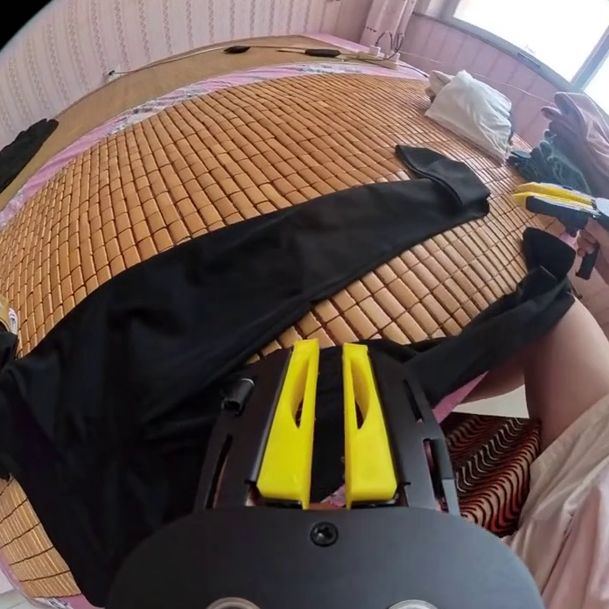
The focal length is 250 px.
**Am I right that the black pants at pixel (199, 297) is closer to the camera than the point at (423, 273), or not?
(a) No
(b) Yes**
b

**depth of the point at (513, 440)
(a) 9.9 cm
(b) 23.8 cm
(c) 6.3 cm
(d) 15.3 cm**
b

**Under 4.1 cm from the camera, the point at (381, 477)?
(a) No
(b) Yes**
a

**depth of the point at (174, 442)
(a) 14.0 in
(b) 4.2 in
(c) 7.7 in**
c

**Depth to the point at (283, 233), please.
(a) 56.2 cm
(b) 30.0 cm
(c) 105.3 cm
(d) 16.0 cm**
b

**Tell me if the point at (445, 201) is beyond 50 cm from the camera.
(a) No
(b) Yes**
a

